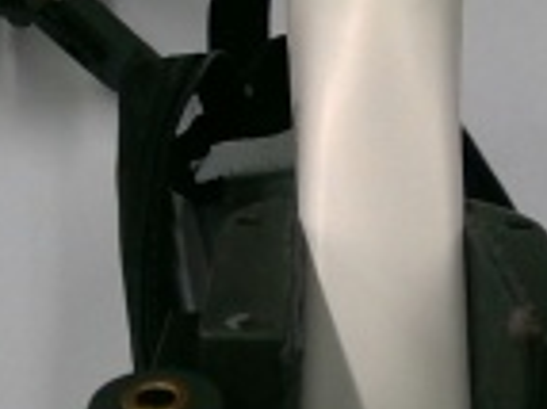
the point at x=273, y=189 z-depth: 10.3 inches.
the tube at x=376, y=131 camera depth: 3.8 inches.
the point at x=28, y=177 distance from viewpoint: 10.8 inches.
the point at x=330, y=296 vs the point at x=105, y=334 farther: The point at x=105, y=334.
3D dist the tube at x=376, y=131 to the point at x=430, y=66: 0.5 inches.
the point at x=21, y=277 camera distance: 9.9 inches.
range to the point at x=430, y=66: 4.0 inches.
